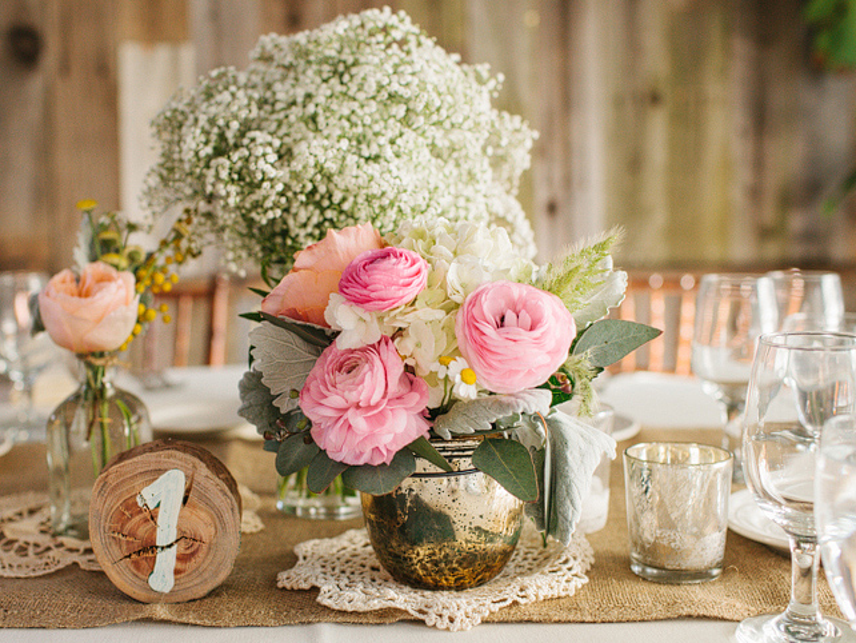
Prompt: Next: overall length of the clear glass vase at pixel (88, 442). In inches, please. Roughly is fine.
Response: Around 5 inches.

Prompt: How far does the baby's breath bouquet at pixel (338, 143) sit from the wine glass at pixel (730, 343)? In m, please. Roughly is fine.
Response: Around 0.31 meters.

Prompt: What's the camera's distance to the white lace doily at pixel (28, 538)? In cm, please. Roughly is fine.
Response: Around 68 centimeters.

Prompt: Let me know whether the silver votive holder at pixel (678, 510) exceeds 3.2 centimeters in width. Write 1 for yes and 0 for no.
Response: 1

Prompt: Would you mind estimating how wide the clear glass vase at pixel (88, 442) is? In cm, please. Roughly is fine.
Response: Around 6 centimeters.

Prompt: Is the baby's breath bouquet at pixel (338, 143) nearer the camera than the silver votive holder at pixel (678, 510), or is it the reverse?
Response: The silver votive holder.

